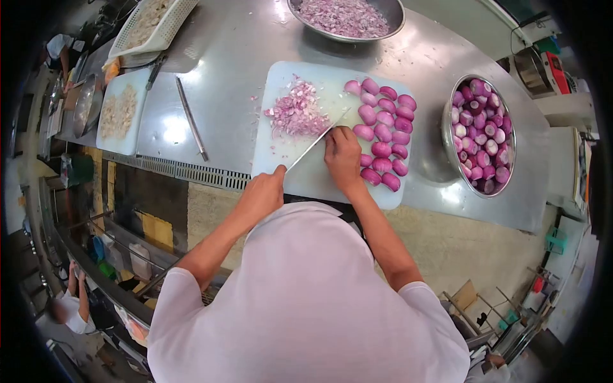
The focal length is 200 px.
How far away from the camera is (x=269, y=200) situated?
0.352m

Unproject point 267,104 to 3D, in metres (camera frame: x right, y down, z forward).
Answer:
(-0.095, -0.212, 0.441)

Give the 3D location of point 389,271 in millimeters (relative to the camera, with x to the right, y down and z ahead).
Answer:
(184, 177, 378)

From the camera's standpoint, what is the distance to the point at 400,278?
344 millimetres

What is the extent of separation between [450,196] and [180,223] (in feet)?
6.444

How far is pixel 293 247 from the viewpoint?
11.57 inches

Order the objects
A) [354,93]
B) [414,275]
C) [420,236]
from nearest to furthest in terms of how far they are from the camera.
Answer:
1. [414,275]
2. [354,93]
3. [420,236]

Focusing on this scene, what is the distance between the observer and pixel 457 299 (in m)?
1.588

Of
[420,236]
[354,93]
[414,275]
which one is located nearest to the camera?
[414,275]

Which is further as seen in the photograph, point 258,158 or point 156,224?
point 156,224

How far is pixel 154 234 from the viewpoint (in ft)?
5.262

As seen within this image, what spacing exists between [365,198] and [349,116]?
0.687 feet

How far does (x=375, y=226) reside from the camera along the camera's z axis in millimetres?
385

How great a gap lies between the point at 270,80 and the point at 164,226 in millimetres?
1868

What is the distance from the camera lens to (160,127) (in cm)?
49.1

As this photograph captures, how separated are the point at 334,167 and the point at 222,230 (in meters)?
0.252

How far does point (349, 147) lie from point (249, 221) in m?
0.238

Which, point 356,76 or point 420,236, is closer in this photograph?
point 356,76

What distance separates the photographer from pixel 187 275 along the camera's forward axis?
10.46 inches

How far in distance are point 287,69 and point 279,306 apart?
50.6cm

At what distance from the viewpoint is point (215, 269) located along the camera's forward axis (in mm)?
334

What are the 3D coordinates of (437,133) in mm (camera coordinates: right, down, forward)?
(403, -178, 486)

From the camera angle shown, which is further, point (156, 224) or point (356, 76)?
point (156, 224)
